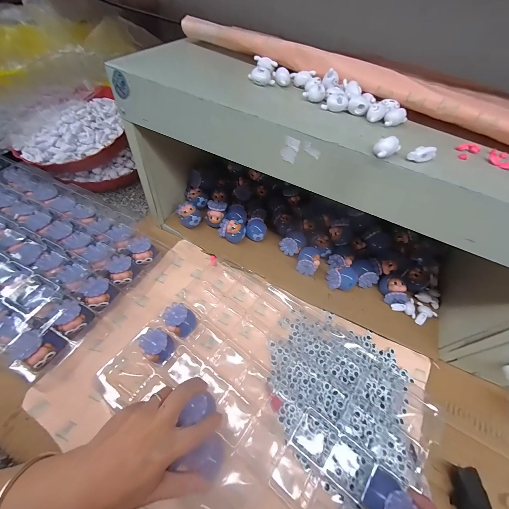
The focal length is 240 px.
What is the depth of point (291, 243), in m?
0.465
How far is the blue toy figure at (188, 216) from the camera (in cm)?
49.2
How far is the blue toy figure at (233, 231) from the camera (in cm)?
48.2
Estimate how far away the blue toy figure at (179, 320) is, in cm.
36.5
